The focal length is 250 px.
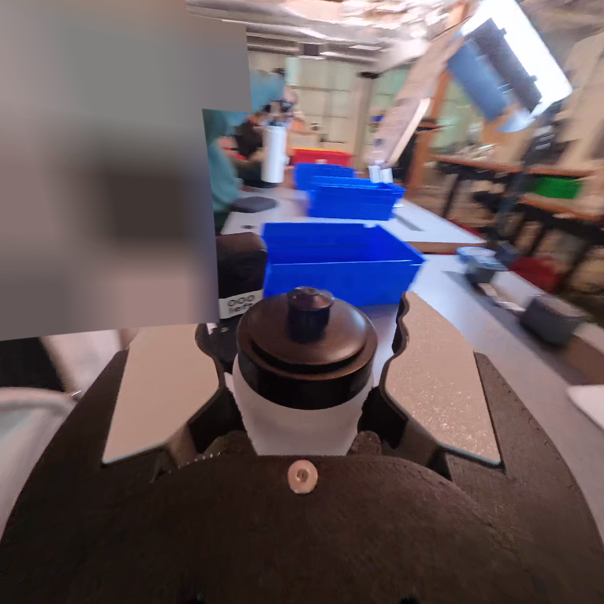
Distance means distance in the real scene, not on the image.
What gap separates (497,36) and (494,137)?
227.8 centimetres

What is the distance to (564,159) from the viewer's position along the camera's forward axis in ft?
7.934

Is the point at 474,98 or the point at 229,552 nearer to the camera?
the point at 229,552

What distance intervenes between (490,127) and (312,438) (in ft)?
10.153

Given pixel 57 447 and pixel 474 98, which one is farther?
pixel 474 98

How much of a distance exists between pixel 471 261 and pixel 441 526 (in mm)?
692

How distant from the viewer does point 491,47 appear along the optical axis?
1.798 ft

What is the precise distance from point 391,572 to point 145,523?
0.041 meters

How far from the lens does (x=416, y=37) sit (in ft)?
15.721

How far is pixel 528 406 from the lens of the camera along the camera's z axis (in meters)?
0.331

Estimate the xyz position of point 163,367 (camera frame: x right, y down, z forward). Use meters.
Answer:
(-0.043, 0.020, 0.078)

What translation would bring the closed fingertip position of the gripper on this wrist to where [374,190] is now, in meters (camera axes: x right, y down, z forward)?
(0.234, -0.350, 0.668)

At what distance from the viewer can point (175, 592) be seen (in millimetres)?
37

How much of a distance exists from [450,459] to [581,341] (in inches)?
23.86

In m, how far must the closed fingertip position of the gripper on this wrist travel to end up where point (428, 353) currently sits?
0.078

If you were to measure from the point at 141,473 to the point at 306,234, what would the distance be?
22.77 inches

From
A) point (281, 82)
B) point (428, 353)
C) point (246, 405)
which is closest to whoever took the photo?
point (428, 353)

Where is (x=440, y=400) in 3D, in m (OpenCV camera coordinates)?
(0.038, 0.027, 0.070)

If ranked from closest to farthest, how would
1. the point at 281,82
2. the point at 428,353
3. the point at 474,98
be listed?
1. the point at 428,353
2. the point at 281,82
3. the point at 474,98

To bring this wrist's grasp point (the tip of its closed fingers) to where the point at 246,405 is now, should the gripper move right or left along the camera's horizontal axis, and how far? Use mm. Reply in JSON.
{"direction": "left", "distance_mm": 23}

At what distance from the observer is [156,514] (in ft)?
0.146

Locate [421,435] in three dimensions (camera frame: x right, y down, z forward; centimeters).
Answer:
(2.9, 3.3, 6.2)

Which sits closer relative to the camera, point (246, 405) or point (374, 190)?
point (246, 405)

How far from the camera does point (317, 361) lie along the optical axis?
0.317ft

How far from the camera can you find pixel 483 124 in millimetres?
2271

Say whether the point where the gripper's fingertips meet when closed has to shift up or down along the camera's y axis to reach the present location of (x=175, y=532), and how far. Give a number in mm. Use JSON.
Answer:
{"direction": "down", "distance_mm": 47}

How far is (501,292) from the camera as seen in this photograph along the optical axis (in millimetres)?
576
